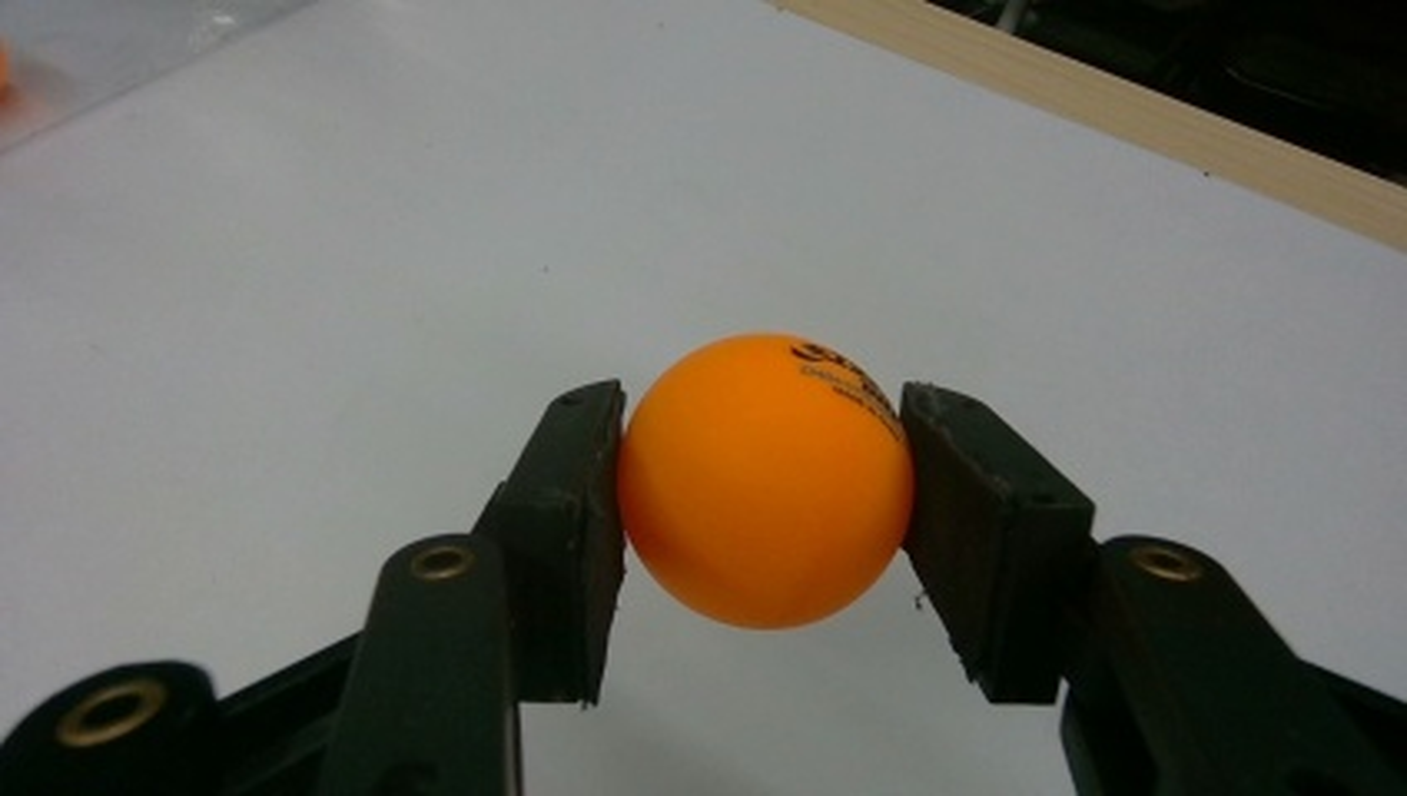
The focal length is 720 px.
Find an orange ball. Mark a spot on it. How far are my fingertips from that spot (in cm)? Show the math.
Where the fingertips would meet: pixel (759, 439), depth ≈ 11.2 cm
Orange ball: pixel (764, 479), depth ≈ 7.8 cm
Forward = object depth − fingertip depth = 7.8 − 11.2 = -3.4 cm
Right of the fingertips ≈ -0.2 cm
Down from the fingertips ≈ 0.2 cm
Distance = √(forward² + right² + down²) = √((-3.4)² + (-0.2)² + 0.2²) = 3.4 cm
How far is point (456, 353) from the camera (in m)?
0.22
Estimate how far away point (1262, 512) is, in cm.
21.6
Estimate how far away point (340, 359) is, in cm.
21.7
